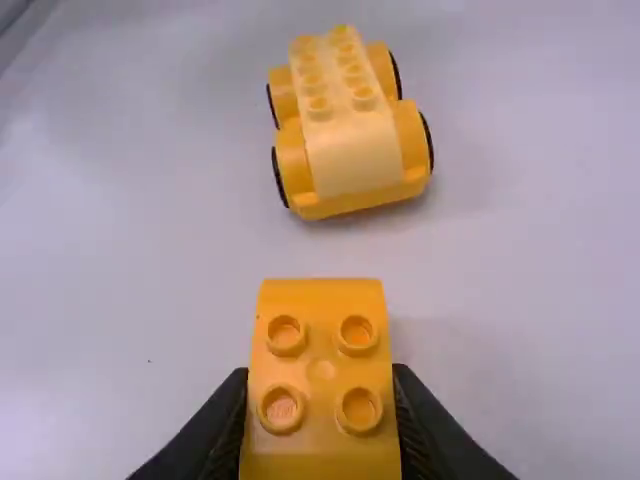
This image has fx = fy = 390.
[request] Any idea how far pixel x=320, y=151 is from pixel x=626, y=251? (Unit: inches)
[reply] Estimated: 4.4 in.
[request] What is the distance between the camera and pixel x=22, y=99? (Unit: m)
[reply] Roughly 0.289 m from the viewpoint.
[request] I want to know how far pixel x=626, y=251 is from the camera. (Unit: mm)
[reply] Its depth is about 133 mm.
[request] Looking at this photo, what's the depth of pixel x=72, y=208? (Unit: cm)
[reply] About 20.5 cm.
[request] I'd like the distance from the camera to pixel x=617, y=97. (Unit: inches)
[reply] Somewhere near 6.9 in.
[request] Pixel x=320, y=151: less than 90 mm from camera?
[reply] no
